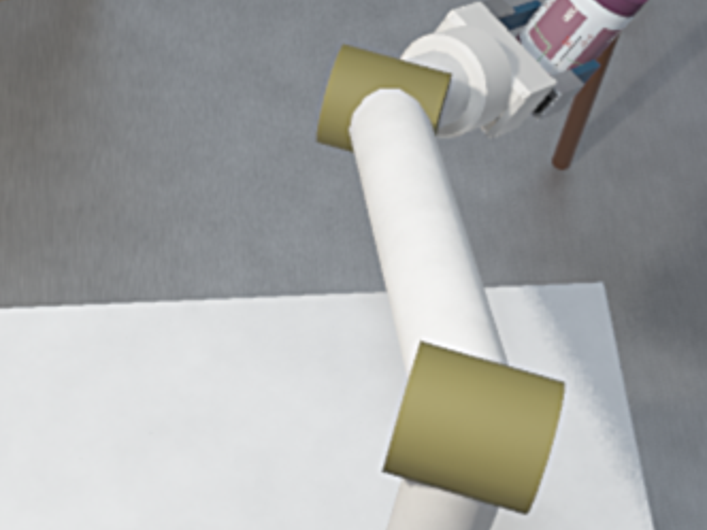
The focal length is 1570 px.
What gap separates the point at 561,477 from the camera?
1211 millimetres

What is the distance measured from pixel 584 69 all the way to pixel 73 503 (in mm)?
516

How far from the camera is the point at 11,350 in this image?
4.013 feet

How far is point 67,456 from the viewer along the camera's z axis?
3.876ft

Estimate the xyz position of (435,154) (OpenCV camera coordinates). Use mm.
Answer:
(51, -69, 979)

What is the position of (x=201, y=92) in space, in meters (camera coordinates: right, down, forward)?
(-0.210, -0.238, 2.165)

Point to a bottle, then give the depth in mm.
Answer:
[584,11], 1218 mm

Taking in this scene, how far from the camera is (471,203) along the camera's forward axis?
2.11m

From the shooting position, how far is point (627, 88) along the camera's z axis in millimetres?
2235

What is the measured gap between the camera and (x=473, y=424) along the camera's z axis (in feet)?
2.49

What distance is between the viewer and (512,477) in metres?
0.76

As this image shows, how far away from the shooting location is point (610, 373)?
1.26 meters
